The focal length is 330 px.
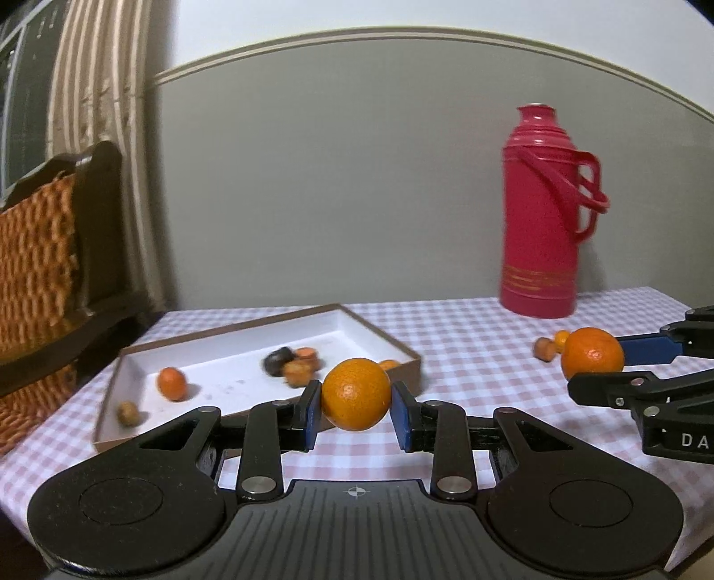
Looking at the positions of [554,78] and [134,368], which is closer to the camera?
[134,368]

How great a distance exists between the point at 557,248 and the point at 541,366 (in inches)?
8.71

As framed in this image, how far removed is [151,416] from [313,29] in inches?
29.31

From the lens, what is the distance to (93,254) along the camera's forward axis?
0.49 meters

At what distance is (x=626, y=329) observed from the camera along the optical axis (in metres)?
0.43

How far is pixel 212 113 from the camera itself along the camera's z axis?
1.846ft

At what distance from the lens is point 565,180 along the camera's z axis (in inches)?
15.57

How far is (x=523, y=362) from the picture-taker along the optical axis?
0.39m

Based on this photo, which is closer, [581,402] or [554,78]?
[581,402]

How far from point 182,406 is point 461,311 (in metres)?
0.46

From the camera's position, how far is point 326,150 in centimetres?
58.5

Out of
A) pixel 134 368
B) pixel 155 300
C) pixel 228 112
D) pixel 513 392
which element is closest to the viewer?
pixel 513 392

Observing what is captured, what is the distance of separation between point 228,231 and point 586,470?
69.8 cm

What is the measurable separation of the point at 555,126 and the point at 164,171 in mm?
783

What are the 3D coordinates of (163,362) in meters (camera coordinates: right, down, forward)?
(-0.266, 0.075, 0.399)

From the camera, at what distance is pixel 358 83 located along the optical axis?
1.763 feet

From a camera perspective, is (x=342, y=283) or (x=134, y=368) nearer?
(x=134, y=368)

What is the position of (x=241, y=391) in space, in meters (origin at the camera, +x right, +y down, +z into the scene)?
(-0.133, 0.097, 0.360)

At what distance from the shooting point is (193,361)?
0.42 m

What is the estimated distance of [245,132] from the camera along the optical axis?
57.7 cm

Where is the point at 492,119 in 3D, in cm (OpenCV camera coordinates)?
(26.8, -37.1, 54.3)

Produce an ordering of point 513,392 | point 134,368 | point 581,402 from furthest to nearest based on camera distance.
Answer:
point 134,368 → point 513,392 → point 581,402

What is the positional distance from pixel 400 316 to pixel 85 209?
2.100ft
